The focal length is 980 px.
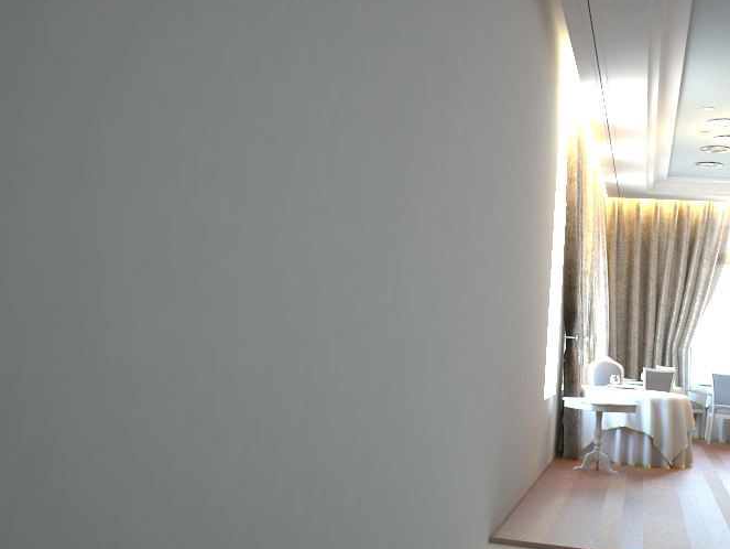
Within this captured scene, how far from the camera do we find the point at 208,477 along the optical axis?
2340mm

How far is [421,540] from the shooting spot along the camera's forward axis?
4.68 metres

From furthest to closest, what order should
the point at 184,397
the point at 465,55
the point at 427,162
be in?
the point at 465,55, the point at 427,162, the point at 184,397

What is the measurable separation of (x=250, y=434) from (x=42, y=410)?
3.09ft

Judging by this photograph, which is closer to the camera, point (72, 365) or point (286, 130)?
point (72, 365)

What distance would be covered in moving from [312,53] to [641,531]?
5725 mm

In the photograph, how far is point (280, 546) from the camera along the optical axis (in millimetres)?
2836

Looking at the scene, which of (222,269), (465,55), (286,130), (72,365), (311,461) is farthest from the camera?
(465,55)

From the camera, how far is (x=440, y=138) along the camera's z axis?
4605mm

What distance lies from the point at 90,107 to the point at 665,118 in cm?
1133

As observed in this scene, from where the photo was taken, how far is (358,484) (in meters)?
3.58

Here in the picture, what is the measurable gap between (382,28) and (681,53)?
265 inches

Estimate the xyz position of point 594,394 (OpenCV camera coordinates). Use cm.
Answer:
(276, 144, 1178)

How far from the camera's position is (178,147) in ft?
6.83

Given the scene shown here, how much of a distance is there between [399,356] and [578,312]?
820cm

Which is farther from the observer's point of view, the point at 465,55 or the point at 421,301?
the point at 465,55

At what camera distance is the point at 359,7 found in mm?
3245

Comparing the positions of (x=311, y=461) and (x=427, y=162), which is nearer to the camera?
(x=311, y=461)

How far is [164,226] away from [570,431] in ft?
33.6

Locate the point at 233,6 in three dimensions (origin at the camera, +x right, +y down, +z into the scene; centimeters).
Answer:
(-31, -64, 230)

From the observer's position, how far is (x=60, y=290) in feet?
5.59

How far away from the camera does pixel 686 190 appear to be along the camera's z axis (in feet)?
54.5

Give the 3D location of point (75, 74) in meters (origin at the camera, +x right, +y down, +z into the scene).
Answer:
(-0.50, -0.35, 1.70)
